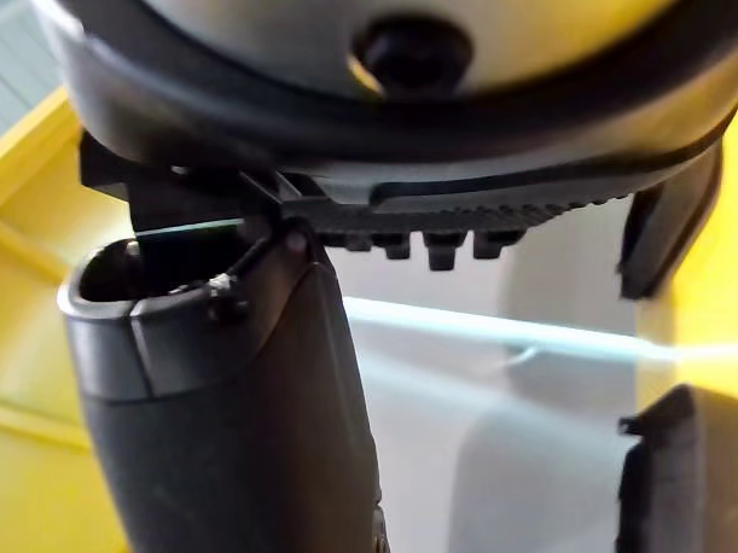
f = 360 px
Q: Does the spot at (87, 300) lie beyond 100mm of the camera?
A: No B: Yes
A: A
Q: Is the spot at (714, 518) nearer the camera than the spot at (254, 399), or is it the reverse?
A: the spot at (254, 399) B: the spot at (714, 518)
A: A
Q: How much distance separates the camera from the spot at (523, 121)?
A: 53mm B: 78mm
A: A
Q: What depth would a depth sensor at the camera report for the spot at (210, 225)?
A: 118mm B: 66mm
A: B
Q: How far away from the viewer does the spot at (160, 222) sit?
A: 35mm B: 128mm C: 67mm
A: C
